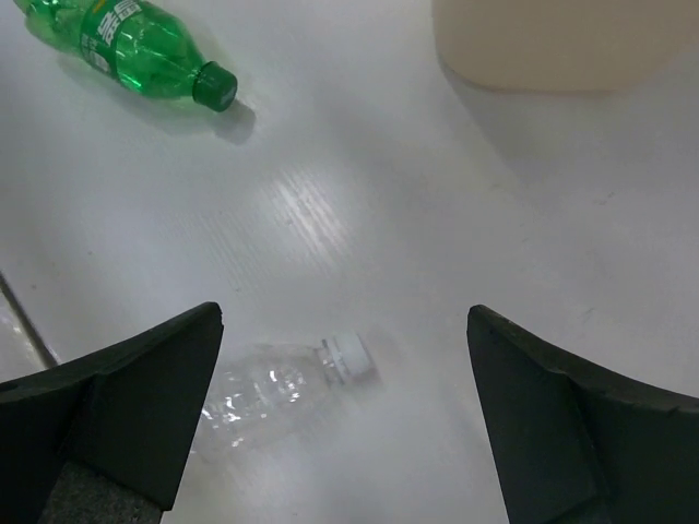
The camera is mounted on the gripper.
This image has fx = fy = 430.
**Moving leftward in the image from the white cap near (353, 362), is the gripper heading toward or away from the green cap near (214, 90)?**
toward

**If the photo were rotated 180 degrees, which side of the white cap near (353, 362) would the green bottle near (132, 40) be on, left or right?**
right

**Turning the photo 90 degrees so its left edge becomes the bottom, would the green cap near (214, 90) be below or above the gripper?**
below

